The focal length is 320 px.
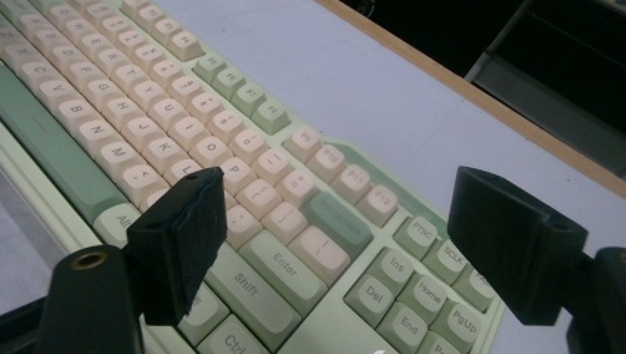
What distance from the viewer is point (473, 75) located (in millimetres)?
1469

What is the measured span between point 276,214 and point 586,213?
0.995ft

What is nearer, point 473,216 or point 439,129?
point 473,216

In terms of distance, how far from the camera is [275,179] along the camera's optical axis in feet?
0.563

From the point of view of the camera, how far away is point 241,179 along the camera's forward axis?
0.166 meters

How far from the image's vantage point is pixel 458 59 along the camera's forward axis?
1511 millimetres

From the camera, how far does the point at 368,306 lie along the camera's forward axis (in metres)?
0.142

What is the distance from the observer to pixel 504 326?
192 mm

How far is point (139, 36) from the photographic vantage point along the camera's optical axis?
0.697ft

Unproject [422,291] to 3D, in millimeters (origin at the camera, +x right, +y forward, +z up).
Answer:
(52, 150, -54)

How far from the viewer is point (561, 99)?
133.1cm

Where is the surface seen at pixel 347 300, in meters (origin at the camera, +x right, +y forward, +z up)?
(0.016, 0.146, -0.056)

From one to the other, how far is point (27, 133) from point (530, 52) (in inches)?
64.61

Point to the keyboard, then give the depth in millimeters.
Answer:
[148, 111], 184 millimeters

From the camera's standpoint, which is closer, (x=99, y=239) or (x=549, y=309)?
(x=549, y=309)

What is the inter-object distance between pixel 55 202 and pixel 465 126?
0.338 m

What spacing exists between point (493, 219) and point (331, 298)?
0.086 m

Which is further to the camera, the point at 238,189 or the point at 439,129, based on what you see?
the point at 439,129
